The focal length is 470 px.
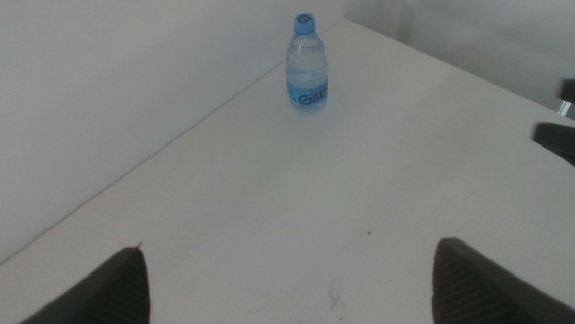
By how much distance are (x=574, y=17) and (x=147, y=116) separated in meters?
0.708

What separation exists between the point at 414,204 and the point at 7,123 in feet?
1.727

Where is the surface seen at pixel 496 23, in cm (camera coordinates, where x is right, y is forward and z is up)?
(38.7, 88.2, 25.8)

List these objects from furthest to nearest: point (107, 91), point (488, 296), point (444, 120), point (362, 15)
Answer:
point (362, 15) > point (444, 120) > point (107, 91) > point (488, 296)

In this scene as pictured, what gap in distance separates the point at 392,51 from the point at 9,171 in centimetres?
64.8

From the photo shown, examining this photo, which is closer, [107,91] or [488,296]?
[488,296]

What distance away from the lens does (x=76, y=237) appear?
0.673m

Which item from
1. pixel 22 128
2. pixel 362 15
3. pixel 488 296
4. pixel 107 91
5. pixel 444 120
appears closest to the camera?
pixel 488 296

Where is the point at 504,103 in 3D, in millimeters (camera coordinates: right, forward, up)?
(344, 756, 93)

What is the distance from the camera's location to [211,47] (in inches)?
28.79

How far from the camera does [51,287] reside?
626 mm

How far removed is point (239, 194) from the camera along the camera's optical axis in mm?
698

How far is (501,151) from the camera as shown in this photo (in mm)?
698

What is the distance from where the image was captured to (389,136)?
0.733 m

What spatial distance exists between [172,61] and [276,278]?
1.138ft

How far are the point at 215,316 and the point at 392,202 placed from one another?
0.921ft

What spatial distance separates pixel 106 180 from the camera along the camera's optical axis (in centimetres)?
71.0

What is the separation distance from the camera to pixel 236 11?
73.0 cm

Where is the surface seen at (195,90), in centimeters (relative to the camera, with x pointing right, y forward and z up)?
(-15.0, 75.2, 11.6)

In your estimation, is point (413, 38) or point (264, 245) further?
point (413, 38)

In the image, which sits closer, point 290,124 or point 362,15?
point 290,124

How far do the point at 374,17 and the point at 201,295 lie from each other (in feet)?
2.381

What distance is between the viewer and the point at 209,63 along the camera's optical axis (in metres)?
0.745
